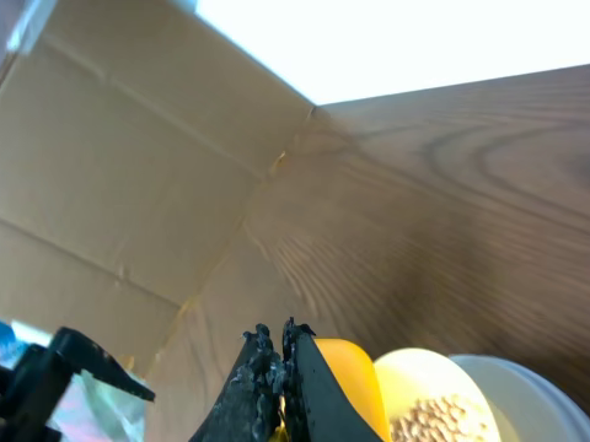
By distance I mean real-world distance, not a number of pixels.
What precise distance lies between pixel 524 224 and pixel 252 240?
22.95 inches

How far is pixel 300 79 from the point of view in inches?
33.99

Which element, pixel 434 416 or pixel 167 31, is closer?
pixel 434 416

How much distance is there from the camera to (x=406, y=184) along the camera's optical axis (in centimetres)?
50.3

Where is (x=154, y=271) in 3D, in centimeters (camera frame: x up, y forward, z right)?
(-12.3, 93.9, -34.0)

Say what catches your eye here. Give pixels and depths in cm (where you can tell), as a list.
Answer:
- scoop [343, 383]
- bowl [433, 399]: 26.4 cm
- cardboard wall [124, 210]: 88.7 cm

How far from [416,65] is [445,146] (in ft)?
0.46

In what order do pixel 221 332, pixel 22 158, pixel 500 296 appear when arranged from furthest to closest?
pixel 22 158, pixel 221 332, pixel 500 296

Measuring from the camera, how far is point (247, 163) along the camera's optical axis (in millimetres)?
952

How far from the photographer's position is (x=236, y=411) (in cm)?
6.1

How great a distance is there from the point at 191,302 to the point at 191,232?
0.580 ft

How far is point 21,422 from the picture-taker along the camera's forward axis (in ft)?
0.87

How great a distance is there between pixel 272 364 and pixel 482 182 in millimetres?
379

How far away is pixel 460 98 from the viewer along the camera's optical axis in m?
0.51

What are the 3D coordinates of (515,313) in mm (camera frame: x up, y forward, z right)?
(-69, 305, 163)

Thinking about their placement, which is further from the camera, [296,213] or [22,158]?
[22,158]

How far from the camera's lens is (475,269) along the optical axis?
355mm

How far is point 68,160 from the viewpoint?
0.83m
